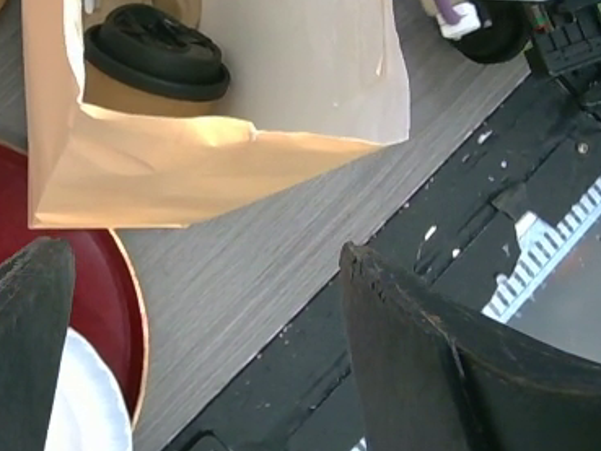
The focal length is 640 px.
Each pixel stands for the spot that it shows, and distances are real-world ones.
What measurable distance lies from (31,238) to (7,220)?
0.02m

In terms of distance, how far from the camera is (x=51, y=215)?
13.99 inches

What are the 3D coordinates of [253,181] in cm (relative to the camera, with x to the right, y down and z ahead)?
(-2.0, -1.9, 26.7)

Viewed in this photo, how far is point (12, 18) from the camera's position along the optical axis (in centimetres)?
43.7

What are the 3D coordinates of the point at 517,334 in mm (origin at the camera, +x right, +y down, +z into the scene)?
(30, 15, 95)

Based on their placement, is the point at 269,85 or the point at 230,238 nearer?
the point at 269,85

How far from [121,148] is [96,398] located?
0.26 m

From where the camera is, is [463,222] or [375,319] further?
[463,222]

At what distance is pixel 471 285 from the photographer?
53.9cm

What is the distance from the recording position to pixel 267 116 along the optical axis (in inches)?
12.94

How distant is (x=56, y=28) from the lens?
19.9 centimetres

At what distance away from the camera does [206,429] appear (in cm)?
47.6

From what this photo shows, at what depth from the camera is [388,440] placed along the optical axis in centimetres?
11.4

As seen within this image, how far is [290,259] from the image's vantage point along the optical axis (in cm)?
49.8

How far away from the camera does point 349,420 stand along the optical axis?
50.5 centimetres

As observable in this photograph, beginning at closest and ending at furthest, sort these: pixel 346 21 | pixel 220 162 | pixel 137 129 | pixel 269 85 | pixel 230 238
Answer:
1. pixel 137 129
2. pixel 220 162
3. pixel 346 21
4. pixel 269 85
5. pixel 230 238

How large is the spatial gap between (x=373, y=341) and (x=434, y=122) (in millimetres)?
439

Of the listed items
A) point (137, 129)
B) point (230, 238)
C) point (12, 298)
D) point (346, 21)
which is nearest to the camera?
point (12, 298)

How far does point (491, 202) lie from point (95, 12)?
350mm

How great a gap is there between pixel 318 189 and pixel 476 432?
0.43m

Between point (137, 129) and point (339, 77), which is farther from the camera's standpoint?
point (339, 77)

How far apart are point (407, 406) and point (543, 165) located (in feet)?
1.65

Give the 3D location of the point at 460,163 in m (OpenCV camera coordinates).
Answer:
(0.129, -0.052, 0.542)
